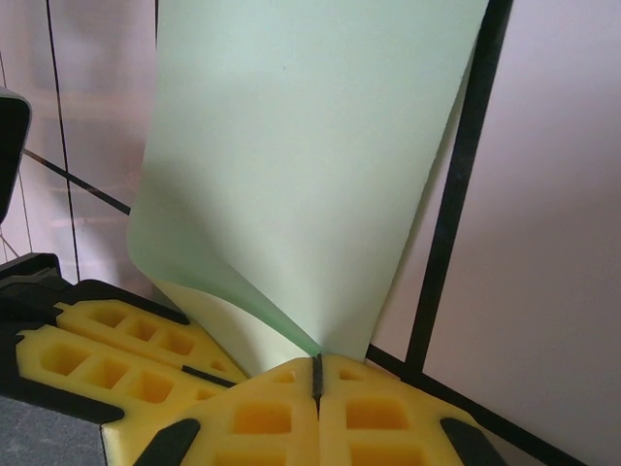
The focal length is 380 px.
**How far is point <241, 50> located from point <285, 337>? [inches] Round it. Number only.**
3

**Would you say point <245, 242> is behind point <379, 252>, depth-wise, from the camera's view? True or false?**
True.

**is the camera less than 3 inches away from point <163, 271>
True or false?**
False.

**Could you estimate how far point <241, 50> is from the camera? [inches] Round it. Number only.**
4

**What's the 3D distance point <163, 271> to point <245, 242>? [inches] Round it. Number only.**
2

